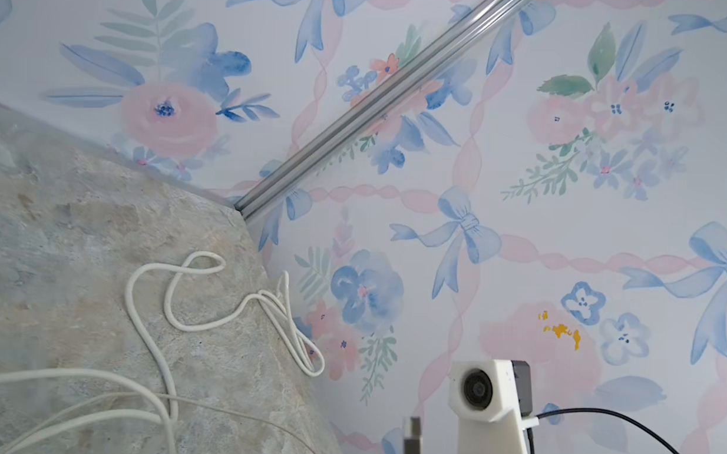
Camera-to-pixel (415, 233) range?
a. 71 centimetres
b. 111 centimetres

a

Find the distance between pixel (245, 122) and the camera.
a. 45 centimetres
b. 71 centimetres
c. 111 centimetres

b

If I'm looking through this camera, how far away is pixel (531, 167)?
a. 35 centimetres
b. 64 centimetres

b

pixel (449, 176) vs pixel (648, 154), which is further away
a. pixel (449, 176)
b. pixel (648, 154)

a

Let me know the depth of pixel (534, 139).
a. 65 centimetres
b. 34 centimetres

a

